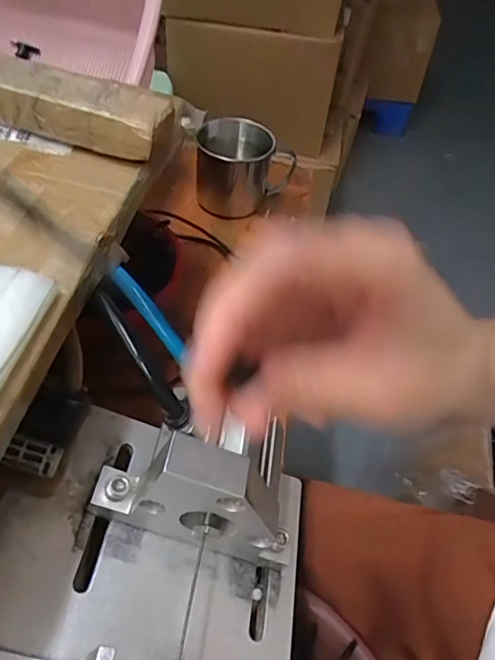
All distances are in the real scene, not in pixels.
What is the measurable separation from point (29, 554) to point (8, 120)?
0.228 m

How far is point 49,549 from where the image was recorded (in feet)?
0.770

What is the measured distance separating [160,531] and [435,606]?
0.262 metres

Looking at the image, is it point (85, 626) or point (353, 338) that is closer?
point (353, 338)

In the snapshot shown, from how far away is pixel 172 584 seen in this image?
248 mm

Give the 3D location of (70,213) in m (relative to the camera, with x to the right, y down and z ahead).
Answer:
(-0.087, -0.057, 0.248)

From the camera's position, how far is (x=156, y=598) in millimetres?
241

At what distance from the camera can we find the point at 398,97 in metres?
2.199

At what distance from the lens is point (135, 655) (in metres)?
0.224

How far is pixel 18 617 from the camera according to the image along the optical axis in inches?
8.44

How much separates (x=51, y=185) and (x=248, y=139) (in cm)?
28.0

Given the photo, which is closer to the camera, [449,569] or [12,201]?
[12,201]

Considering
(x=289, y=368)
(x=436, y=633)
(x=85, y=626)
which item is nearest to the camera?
(x=289, y=368)

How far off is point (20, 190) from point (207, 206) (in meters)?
0.267

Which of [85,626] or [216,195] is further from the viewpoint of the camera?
[216,195]

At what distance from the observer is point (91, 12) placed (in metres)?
0.478

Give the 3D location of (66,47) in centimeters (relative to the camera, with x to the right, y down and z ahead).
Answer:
(-18.4, -28.7, 51.4)

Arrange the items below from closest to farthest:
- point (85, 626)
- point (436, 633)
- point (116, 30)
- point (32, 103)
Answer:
point (85, 626), point (32, 103), point (436, 633), point (116, 30)

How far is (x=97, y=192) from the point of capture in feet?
0.865

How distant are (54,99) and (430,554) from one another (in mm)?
422

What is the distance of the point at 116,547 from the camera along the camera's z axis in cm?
24.7

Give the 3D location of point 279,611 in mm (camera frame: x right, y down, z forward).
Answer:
(17, 146, 262)

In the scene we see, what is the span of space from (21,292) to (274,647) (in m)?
0.206
